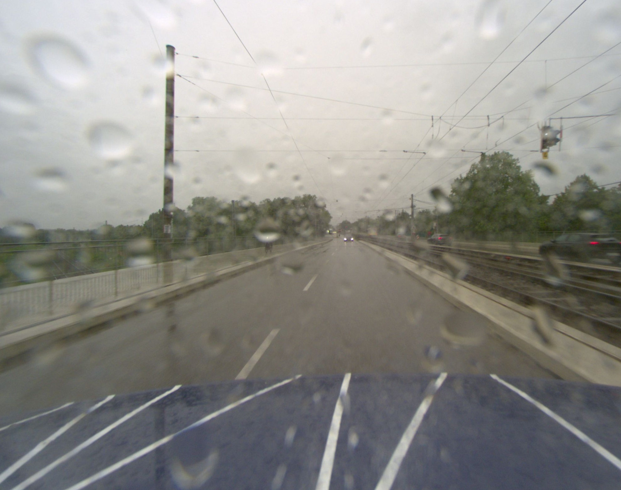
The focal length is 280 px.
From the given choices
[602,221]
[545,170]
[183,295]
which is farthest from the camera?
[602,221]

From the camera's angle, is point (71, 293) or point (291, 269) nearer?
point (71, 293)

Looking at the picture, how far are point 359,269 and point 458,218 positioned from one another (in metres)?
40.2

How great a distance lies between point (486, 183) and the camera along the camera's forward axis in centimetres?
4057

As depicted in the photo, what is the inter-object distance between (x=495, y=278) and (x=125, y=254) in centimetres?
1429

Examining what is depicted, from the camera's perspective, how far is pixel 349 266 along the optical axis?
45.7 ft

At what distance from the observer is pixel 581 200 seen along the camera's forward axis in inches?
1672

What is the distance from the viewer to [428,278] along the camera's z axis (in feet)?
27.1

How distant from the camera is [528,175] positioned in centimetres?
3781

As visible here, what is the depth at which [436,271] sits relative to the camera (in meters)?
10.4

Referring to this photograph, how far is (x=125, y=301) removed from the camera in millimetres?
7354

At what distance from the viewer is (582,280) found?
7.92m

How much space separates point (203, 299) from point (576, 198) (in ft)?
198

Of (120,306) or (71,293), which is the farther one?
(71,293)

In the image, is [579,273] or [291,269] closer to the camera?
[579,273]

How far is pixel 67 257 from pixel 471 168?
169 feet

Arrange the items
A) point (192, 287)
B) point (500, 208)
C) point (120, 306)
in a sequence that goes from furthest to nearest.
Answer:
1. point (500, 208)
2. point (192, 287)
3. point (120, 306)

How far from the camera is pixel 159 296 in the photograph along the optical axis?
7.83m

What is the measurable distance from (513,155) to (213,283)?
47783 mm

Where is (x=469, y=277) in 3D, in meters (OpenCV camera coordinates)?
(5.41, 1.12, 8.98)

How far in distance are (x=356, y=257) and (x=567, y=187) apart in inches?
2096

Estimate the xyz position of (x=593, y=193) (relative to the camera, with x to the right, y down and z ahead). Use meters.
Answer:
(48.22, -8.69, 41.62)

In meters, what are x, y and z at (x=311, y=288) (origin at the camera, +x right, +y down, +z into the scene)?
(0.10, 1.27, 8.43)
